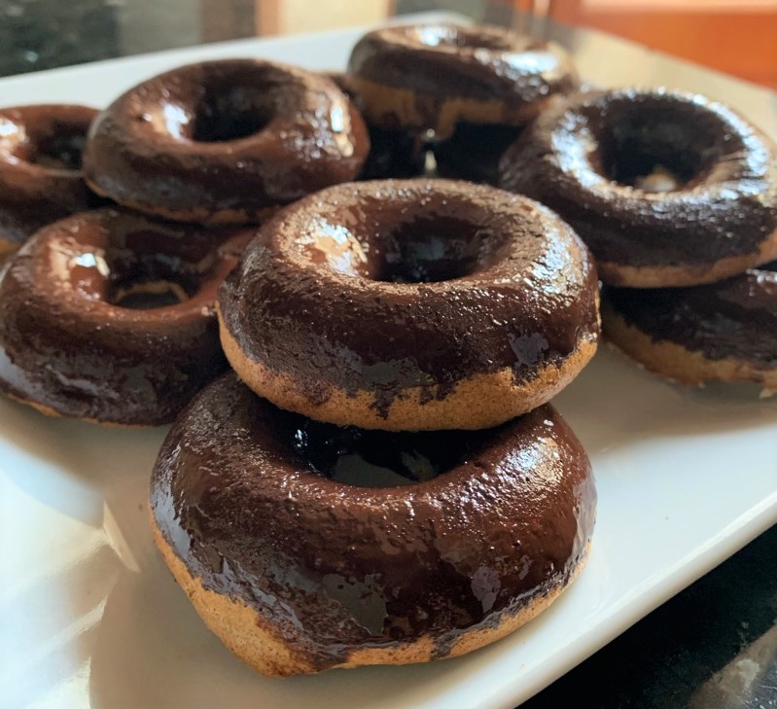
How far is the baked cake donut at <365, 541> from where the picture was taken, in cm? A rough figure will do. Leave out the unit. 22
